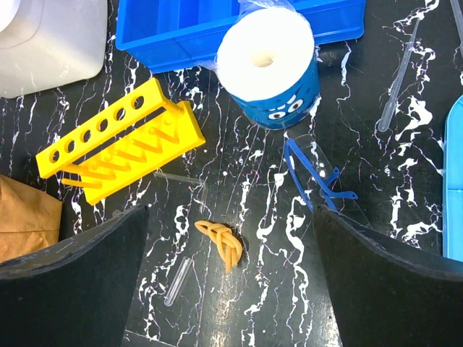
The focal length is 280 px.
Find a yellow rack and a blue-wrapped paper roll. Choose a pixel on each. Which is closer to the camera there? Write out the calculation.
Yellow rack: pixel (171, 134), depth ≈ 44.3 cm
Blue-wrapped paper roll: pixel (265, 68), depth ≈ 30.4 cm
Comparison: 30.4 < 44.3
Closer: blue-wrapped paper roll
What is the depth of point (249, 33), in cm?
31.8
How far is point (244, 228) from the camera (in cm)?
39.5
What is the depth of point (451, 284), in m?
0.056
